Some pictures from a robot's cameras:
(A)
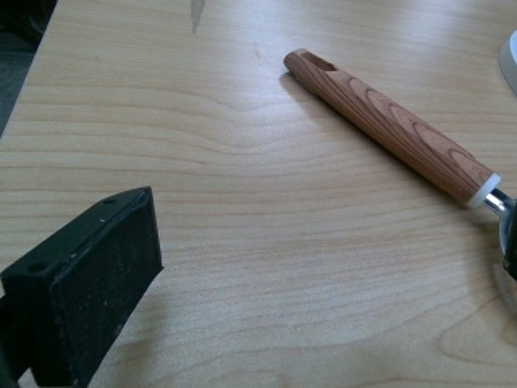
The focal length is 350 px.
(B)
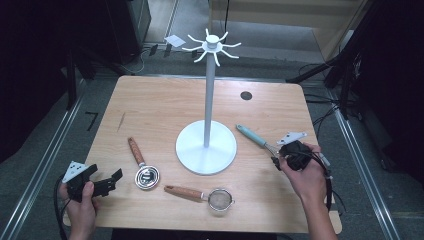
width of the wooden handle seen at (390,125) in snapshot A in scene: 2.0 centimetres
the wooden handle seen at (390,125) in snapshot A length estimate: 12.1 centimetres
